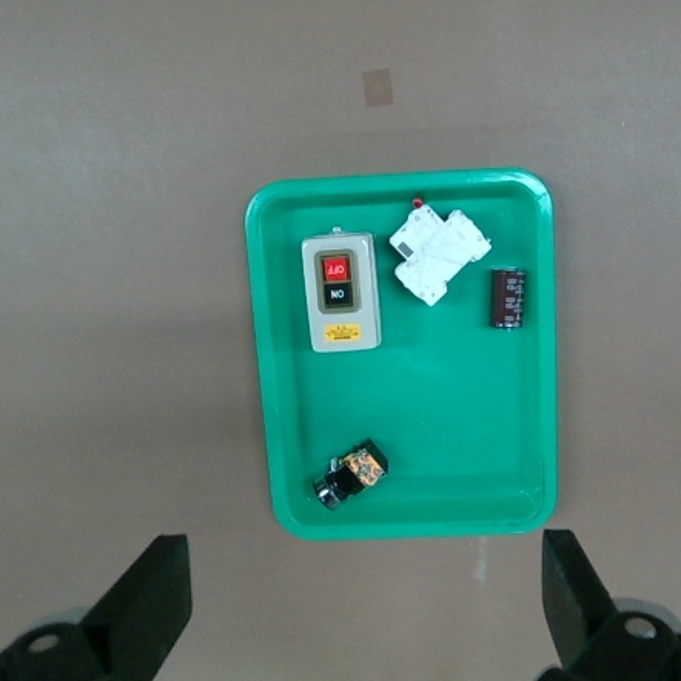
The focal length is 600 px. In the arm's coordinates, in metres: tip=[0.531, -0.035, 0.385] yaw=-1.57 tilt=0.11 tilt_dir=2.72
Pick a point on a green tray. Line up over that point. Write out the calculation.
Green tray: pixel (455, 395)
Spot straight below the gripper: (414, 306)
Gap right in the picture ≈ 0.037 m
Gap up in the picture ≈ -0.084 m
Picture right, in the arm's axes = (cos(yaw), sin(yaw)) = (cos(-1.57), sin(-1.57)) = (0.001, -1.000)
Picture up, in the arm's axes = (-sin(yaw), cos(yaw)) = (1.000, 0.001)
Move = gap right × picture right + gap up × picture up = 0.037 × (0.001, -1.000) + (-0.084) × (1.000, 0.001) = (-0.084, -0.037) m
Goal = tip + move = (0.531, -0.035) + (-0.084, -0.037) = (0.447, -0.072) m
Length of the move = √((-0.084)² + (-0.037)²) = 0.092 m
Lined up before moving (within 0.02 m)? 0.092 ≥ 0.02, so no
